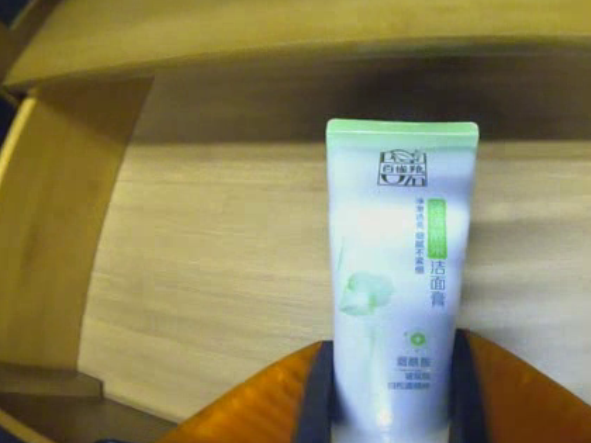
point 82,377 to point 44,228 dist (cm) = 12.2
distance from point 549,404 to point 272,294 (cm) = 19.2
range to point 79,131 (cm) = 30.6
